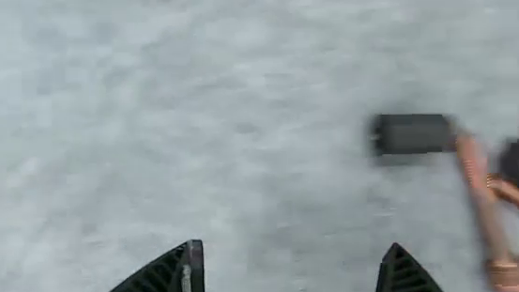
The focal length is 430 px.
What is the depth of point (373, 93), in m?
0.194
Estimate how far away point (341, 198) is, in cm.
19.9
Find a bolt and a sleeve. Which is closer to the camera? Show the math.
Bolt: pixel (485, 217), depth ≈ 20.8 cm
Sleeve: pixel (412, 133), depth ≈ 18.7 cm
Depths: 18.7 < 20.8
Closer to the camera: sleeve
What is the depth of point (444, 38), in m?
0.195
